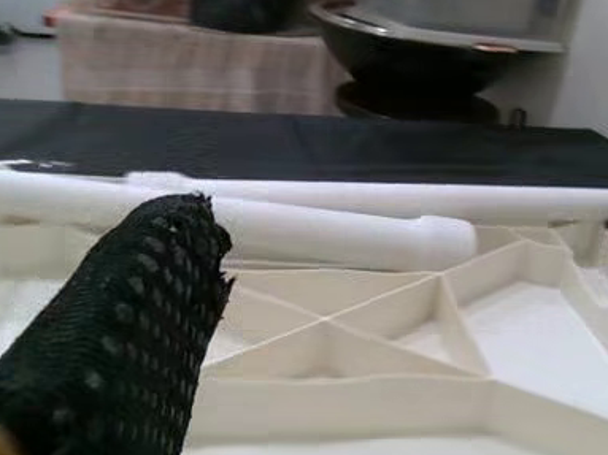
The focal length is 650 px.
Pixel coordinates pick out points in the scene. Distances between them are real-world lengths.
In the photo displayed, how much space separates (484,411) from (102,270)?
260 mm

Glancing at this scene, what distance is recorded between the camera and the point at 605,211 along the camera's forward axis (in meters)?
0.428

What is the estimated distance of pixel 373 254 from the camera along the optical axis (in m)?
0.385

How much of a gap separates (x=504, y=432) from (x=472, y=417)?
1.6cm

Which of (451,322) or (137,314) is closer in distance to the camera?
(137,314)

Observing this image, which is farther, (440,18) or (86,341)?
(440,18)

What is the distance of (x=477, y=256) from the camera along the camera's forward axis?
0.400 meters

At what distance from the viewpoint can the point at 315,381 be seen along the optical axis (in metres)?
0.293

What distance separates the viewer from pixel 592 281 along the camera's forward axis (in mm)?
410

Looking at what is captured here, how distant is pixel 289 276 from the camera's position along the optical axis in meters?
0.368

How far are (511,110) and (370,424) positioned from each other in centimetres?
76.2

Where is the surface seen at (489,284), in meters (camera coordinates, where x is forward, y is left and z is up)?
(0.399, -0.118, -0.036)

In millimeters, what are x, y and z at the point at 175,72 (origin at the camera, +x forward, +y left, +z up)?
(1107, 216, 267)

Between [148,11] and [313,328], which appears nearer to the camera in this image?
[313,328]

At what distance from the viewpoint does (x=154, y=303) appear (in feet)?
0.253

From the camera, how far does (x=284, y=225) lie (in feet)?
1.245

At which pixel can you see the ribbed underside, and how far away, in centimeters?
[384,347], 31.8 centimeters

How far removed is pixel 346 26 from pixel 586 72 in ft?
1.093
